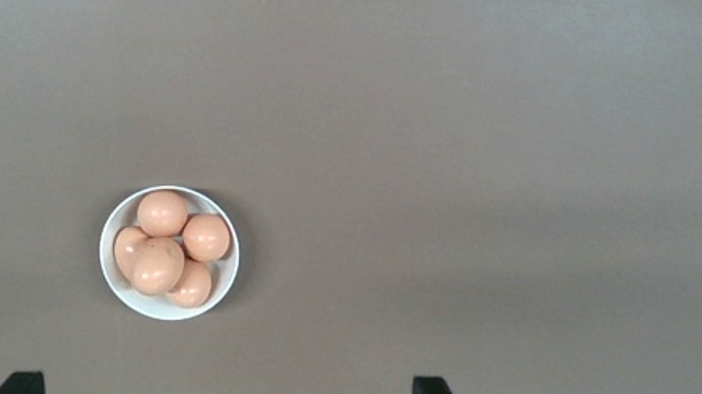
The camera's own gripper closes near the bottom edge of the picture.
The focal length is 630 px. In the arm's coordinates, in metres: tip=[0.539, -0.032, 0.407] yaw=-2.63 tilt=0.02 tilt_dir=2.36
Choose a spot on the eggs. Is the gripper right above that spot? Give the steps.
Eggs: pixel (160, 212)
Going straight down, the gripper lands at: (255, 165)
Offset right in the image ≈ -0.079 m
Offset up in the image ≈ -0.032 m
Image right, in the arm's axes = (cos(yaw), sin(yaw)) = (cos(-2.63), sin(-2.63)) = (-0.872, -0.490)
Image up, in the arm's axes = (-sin(yaw), cos(yaw)) = (0.490, -0.872)
Move = offset right × image right + offset up × image up = -0.079 × (-0.872, -0.490) + (-0.032) × (0.490, -0.872) = (0.053, 0.067) m
Goal = tip + move = (0.539, -0.032) + (0.053, 0.067) = (0.592, 0.035) m
Length of the move = √(0.053² + 0.067²) = 0.085 m
Lined up (within 0.02 m)? 0.085 ≥ 0.02, so no
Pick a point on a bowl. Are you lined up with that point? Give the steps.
Bowl: pixel (113, 257)
Going straight down, the gripper lands at: (255, 165)
Offset right in the image ≈ -0.125 m
Offset up in the image ≈ -0.075 m
Image right, in the arm's axes = (cos(yaw), sin(yaw)) = (cos(-2.63), sin(-2.63)) = (-0.872, -0.490)
Image up, in the arm's axes = (-sin(yaw), cos(yaw)) = (0.490, -0.872)
Move = offset right × image right + offset up × image up = -0.125 × (-0.872, -0.490) + (-0.075) × (0.490, -0.872) = (0.072, 0.127) m
Goal = tip + move = (0.539, -0.032) + (0.072, 0.127) = (0.611, 0.095) m
Length of the move = √(0.072² + 0.127²) = 0.146 m
Lined up (within 0.02 m)? 0.146 ≥ 0.02, so no
